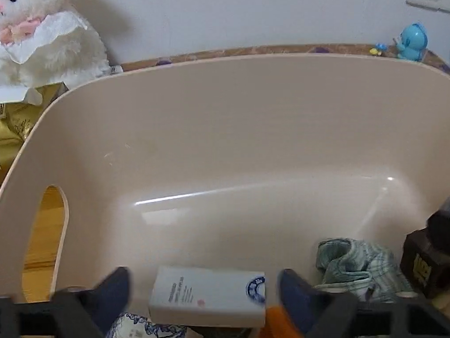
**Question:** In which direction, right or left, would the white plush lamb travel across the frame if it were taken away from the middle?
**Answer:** left

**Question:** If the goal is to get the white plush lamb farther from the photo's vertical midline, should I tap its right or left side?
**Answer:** right

